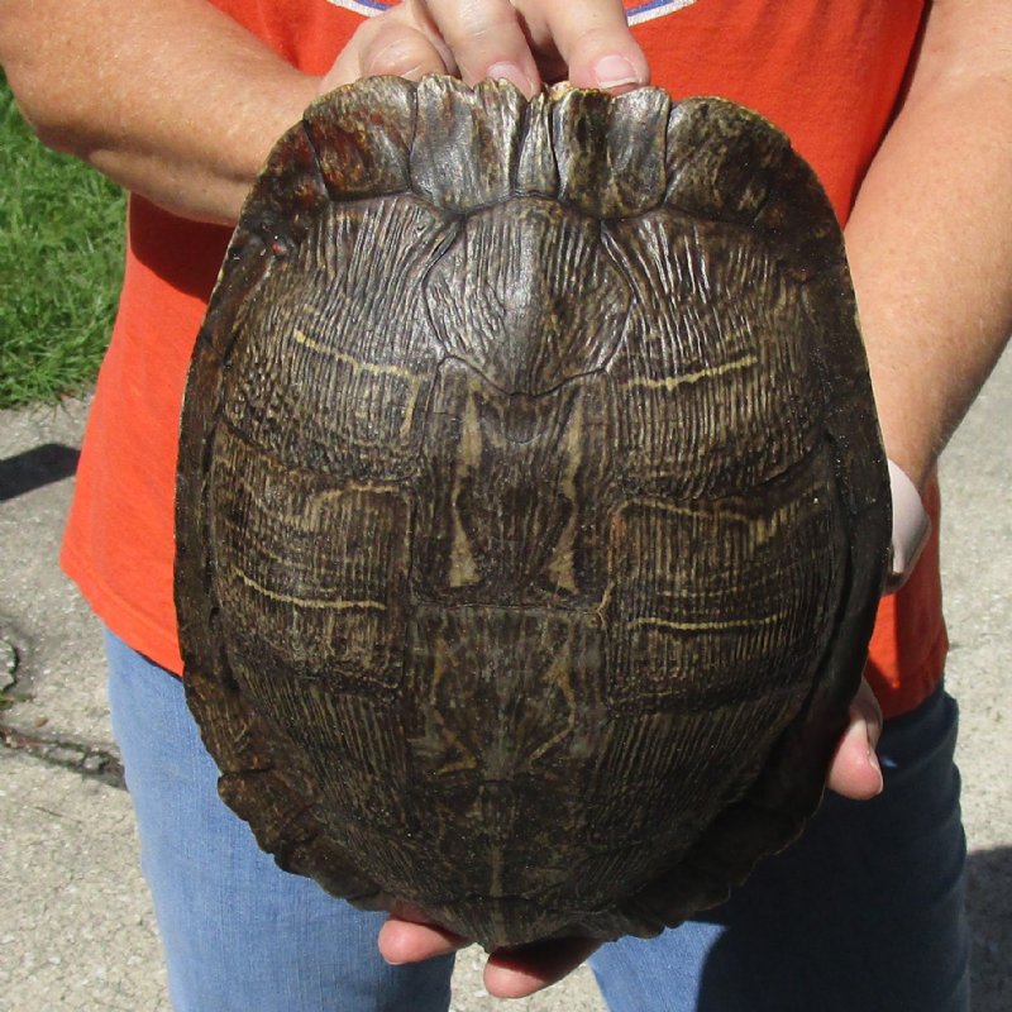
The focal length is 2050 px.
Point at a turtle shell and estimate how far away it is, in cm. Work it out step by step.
Position in the image: (530, 507)
Endpoints: (518, 937), (543, 96)
Apparent size = sqrt((543 - 518)^2 + (937 - 96)^2) = 841 px
Actual size: about 25.0 cm
Distance from the camera = focal length * actual size / apparent size = 2050 * 25.0 / 841 = 60.9 cm
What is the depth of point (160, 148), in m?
0.66
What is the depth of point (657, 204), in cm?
59.6
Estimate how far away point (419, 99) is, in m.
0.59
